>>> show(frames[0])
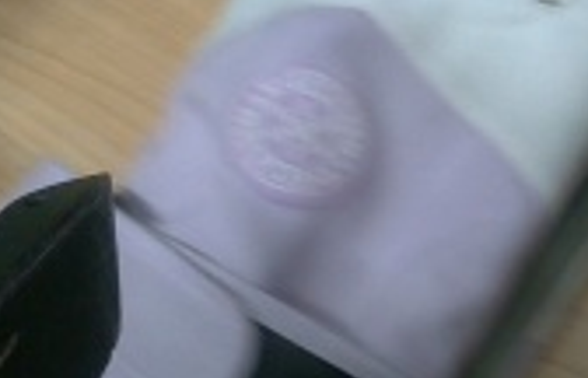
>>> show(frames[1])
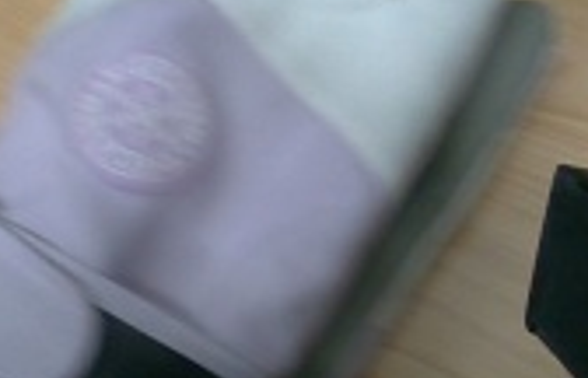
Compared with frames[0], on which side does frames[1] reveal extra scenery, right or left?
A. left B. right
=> B
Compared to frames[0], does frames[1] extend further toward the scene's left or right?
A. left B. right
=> B
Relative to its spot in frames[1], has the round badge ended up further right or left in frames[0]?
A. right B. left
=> A
